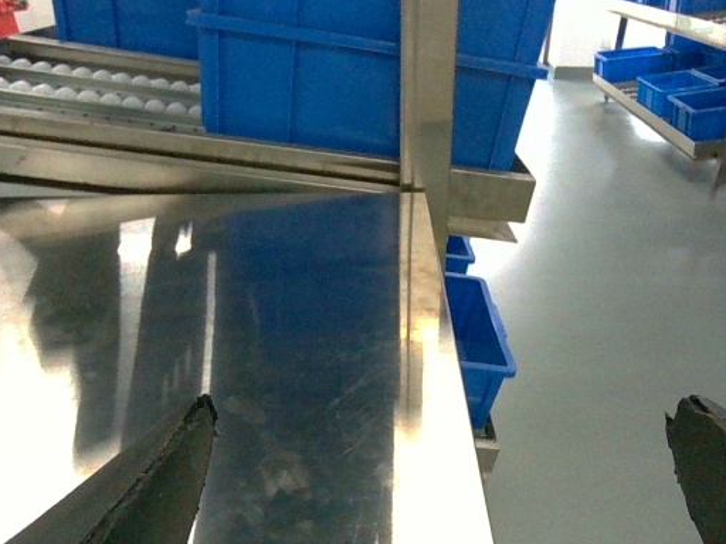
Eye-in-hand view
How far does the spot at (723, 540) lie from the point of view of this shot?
8.2 cm

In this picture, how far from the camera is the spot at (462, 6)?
72.6 cm

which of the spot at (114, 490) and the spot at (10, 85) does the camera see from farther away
The spot at (10, 85)

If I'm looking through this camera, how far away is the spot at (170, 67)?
118.3 cm

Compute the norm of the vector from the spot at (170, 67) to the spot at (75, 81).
19.1 cm

